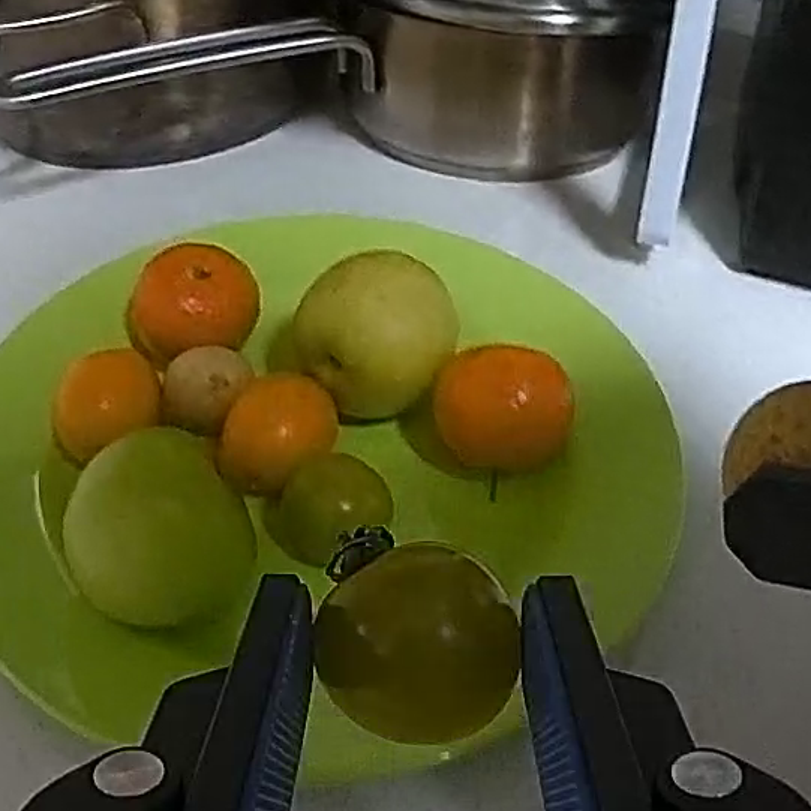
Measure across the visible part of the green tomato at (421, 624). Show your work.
True span ≈ 2.8 cm
Opposite edges: (389, 741), (445, 544)
Span in the image = √((445 − 389)² + (741 − 544)²) = 205 px
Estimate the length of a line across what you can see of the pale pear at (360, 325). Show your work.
True span ≈ 4.6 cm
Opposite edges: (305, 288), (435, 376)
Span in the image = √((435 − 305)² + (376 − 288)²) = 157 px
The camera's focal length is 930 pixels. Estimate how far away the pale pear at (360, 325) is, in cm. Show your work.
Depth = focal length × true span ÷ span in the image = 930 × 4.6 ÷ 157 = 27.2 cm
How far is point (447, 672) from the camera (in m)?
0.12
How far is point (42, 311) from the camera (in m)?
0.30
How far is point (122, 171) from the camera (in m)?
0.42
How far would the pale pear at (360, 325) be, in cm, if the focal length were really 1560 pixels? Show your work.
Depth = focal length × true span ÷ span in the image = 1560 × 4.6 ÷ 157 = 45.7 cm
